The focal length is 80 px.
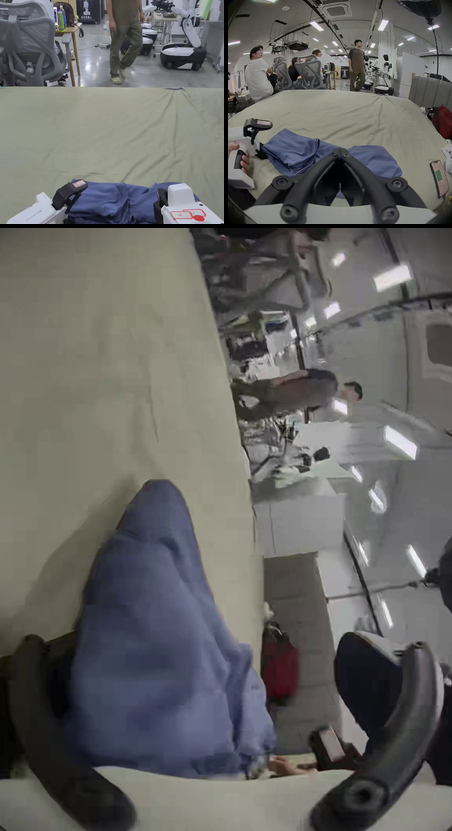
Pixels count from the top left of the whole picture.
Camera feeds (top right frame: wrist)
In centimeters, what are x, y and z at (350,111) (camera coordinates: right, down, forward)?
(6.7, -0.3, 51.1)

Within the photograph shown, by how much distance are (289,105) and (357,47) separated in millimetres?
2419

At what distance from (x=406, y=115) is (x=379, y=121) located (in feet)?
0.89

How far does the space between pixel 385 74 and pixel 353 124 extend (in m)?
2.81

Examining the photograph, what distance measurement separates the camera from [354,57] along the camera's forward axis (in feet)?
6.41

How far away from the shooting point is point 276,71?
1.20 metres

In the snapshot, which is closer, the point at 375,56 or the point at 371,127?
the point at 371,127

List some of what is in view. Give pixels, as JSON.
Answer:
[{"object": "phone", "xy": [439, 178]}, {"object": "red bag", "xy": [443, 120]}, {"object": "grey headboard", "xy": [443, 93]}, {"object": "shirt", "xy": [295, 149]}]

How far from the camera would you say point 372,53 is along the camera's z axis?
565.8 cm

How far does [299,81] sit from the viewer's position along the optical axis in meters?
1.56

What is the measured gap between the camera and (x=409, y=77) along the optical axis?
2077mm

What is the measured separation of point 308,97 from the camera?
787mm

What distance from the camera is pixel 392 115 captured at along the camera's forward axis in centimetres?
47.7

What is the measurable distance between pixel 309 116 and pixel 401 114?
2.026 ft

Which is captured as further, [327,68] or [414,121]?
[327,68]

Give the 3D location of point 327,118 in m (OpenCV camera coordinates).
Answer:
(-0.068, 0.033, 0.435)

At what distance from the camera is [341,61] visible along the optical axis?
21.435 feet

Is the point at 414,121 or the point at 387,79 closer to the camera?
the point at 414,121
